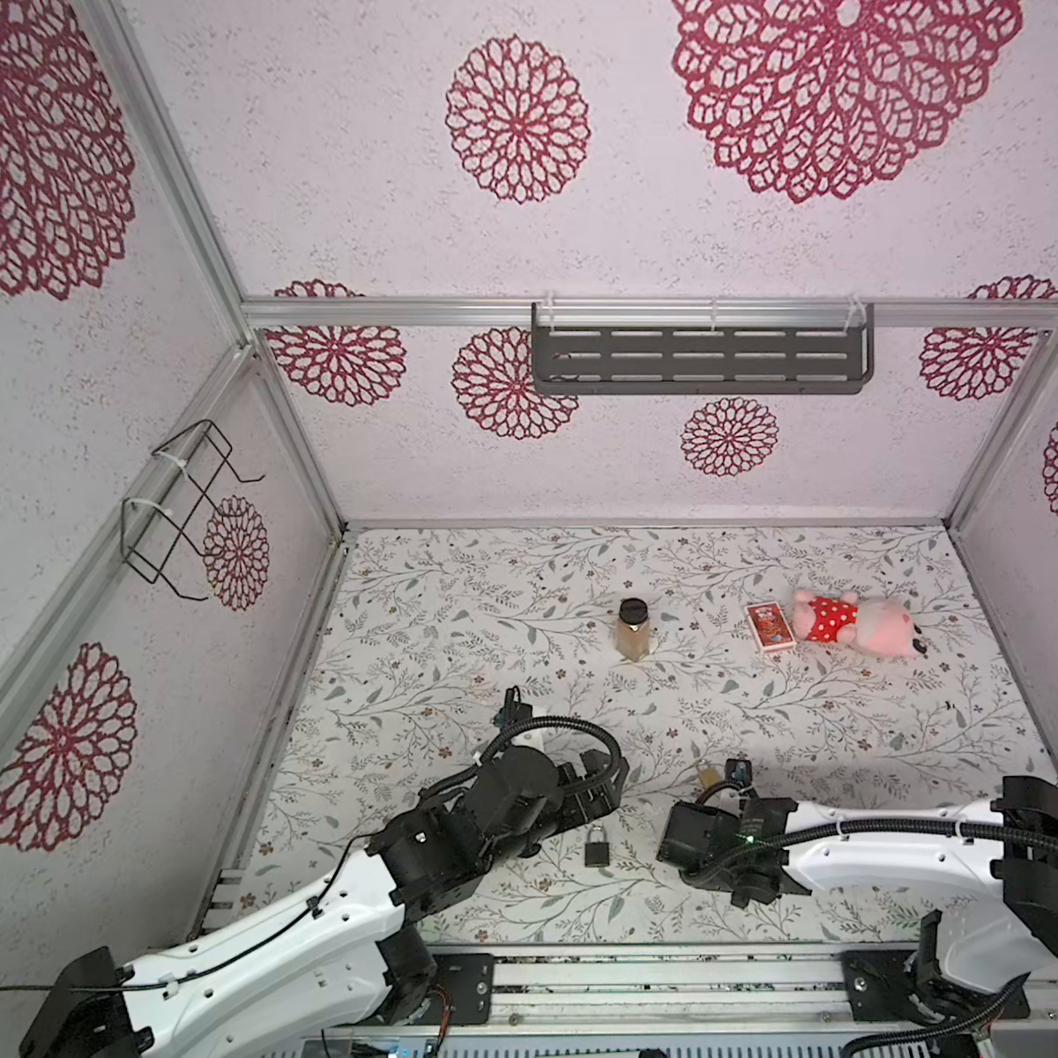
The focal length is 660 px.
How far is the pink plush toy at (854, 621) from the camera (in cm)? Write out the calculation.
Actual size: about 18.7 cm
Opposite edges: (793, 610), (915, 632)
Size in the image = sqrt((915 - 793)^2 + (632 - 610)^2) = 124 px
Distance = focal length * actual size / size in the image = 660 * 18.7 / 124 = 99.5 cm
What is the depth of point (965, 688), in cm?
101.5
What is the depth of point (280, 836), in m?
0.868
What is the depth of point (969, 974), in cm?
61.3
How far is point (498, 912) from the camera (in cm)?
80.9
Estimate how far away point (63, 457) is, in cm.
66.1
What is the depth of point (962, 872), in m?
0.464
